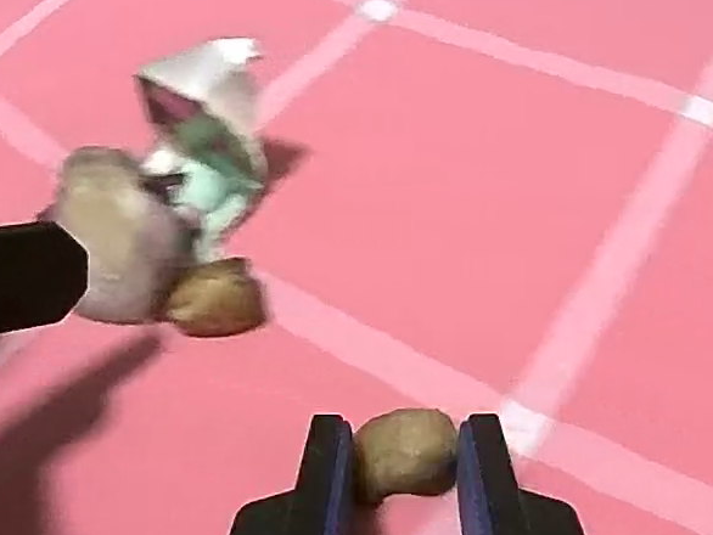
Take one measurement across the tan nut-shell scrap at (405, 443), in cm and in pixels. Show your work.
Real span ≈ 1.5 cm
Edges: (404, 408), (408, 495)
Apparent span = √((408 − 404)² + (495 − 408)²) = 87 px
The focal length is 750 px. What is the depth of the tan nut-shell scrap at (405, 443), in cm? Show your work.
Distance = focal length × real span / apparent span = 750 × 1.5 / 87 = 12.9 cm
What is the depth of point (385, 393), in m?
0.140
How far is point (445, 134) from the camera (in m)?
0.189
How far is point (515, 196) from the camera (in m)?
0.171
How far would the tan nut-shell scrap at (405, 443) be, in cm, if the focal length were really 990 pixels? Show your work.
Distance = focal length × real span / apparent span = 990 × 1.5 / 87 = 17.1 cm
